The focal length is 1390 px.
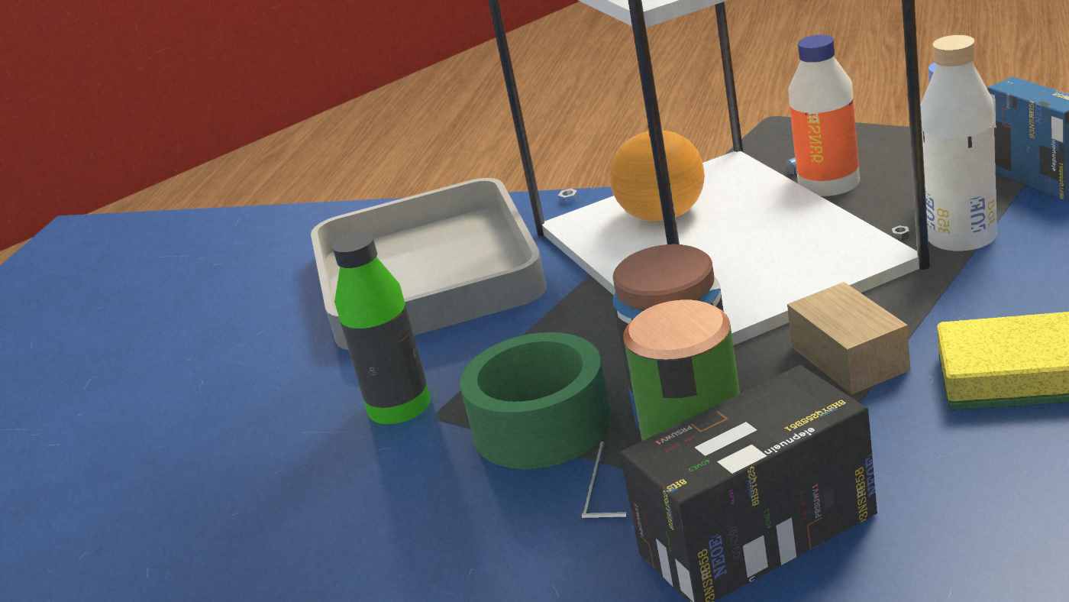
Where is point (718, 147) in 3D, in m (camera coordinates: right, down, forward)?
(0.477, -0.399, 3.606)

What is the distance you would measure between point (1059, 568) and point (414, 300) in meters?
0.55

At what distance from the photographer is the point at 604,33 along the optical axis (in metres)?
4.54

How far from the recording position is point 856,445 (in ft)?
2.69

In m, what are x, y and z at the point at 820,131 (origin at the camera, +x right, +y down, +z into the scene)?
(0.246, -0.146, 1.198)

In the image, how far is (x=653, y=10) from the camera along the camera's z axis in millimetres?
909

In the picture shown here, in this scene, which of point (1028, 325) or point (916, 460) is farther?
point (1028, 325)

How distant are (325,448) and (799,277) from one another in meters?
0.39

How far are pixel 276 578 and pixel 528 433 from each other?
19.2 centimetres

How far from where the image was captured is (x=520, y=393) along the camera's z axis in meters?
1.03

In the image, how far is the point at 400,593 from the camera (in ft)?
2.86

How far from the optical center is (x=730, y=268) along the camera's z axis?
3.695 feet

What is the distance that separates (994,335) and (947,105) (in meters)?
0.20

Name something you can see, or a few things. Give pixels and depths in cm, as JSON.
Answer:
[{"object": "box", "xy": [750, 483], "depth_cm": 79.0}, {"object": "tray", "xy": [442, 254], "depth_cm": 126.7}]

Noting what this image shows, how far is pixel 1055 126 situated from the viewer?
3.665 ft

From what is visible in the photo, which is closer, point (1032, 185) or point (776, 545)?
point (776, 545)

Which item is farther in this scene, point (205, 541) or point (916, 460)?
point (205, 541)

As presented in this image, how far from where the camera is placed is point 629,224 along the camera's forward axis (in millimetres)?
1229
